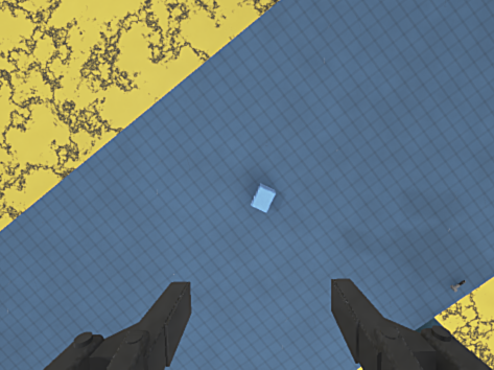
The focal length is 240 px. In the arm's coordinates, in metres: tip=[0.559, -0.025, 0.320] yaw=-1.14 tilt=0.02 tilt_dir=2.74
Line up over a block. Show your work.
Block: pixel (263, 198)
Spot straight below the gripper: (261, 194)
Gap right in the picture ≈ 0.003 m
Gap up in the picture ≈ -0.005 m
Picture right, in the arm's axes = (cos(yaw), sin(yaw)) = (cos(-1.14), sin(-1.14)) = (0.418, -0.909)
Picture up, in the arm's axes = (-sin(yaw), cos(yaw)) = (0.909, 0.418)
Move = gap right × picture right + gap up × picture up = 0.003 × (0.418, -0.909) + (-0.005) × (0.909, 0.418) = (-0.003, -0.005) m
Goal = tip + move = (0.559, -0.025) + (-0.003, -0.005) = (0.556, -0.030) m
Length of the move = √((-0.003)² + (-0.005)²) = 0.006 m
Lined up before moving (within 0.02 m)? 0.006 < 0.02, so yes
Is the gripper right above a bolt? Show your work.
Bolt: pixel (455, 286)
Spot straight below the gripper: (261, 194)
Gap right in the picture ≈ 0.304 m
Gap up in the picture ≈ -0.160 m
Picture right, in the arm's axes = (cos(yaw), sin(yaw)) = (cos(-1.14), sin(-1.14)) = (0.418, -0.909)
Picture up, in the arm's axes = (-sin(yaw), cos(yaw)) = (0.909, 0.418)
Move = gap right × picture right + gap up × picture up = 0.304 × (0.418, -0.909) + (-0.160) × (0.909, 0.418) = (-0.018, -0.343) m
Goal = tip + move = (0.559, -0.025) + (-0.018, -0.343) = (0.541, -0.368) m
Length of the move = √((-0.018)² + (-0.343)²) = 0.343 m
Lined up (within 0.02 m)? 0.343 ≥ 0.02, so no
